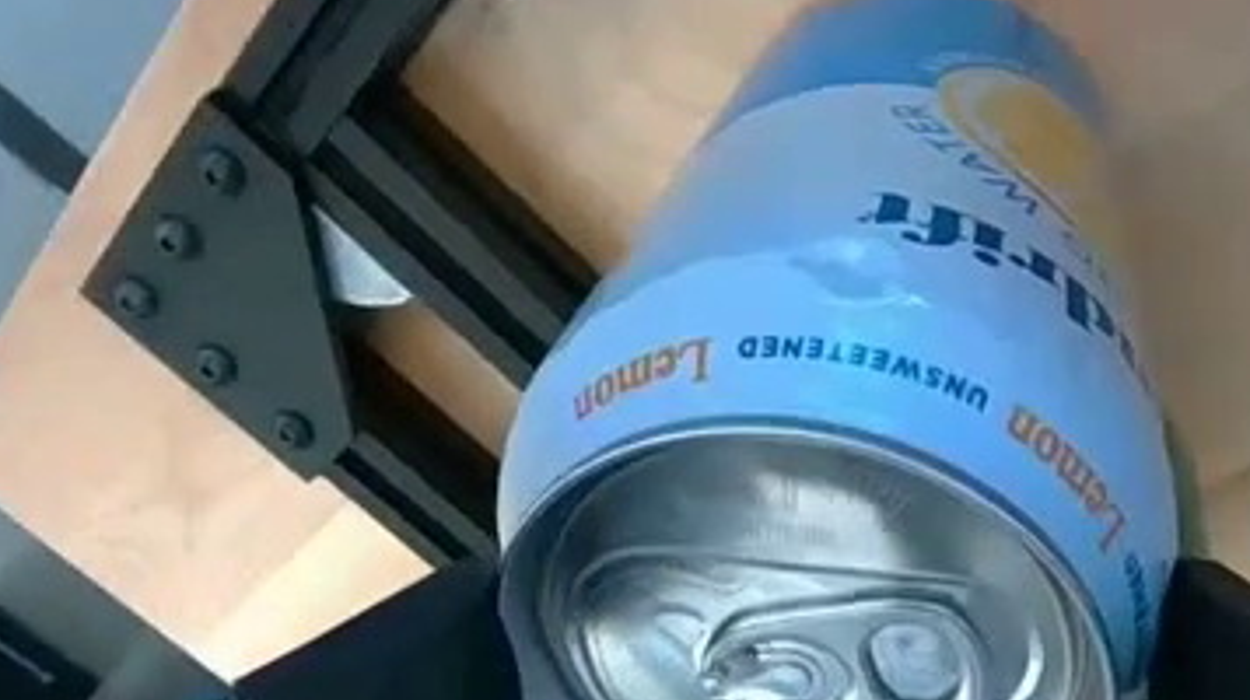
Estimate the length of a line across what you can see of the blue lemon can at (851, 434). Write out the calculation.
True span ≈ 5.8 cm
Endpoints: (509, 434), (1160, 434)
Span in the image = 1160 − 509 = 651 px
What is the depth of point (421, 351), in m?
0.216
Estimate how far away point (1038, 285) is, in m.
0.102
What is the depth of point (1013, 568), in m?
0.090
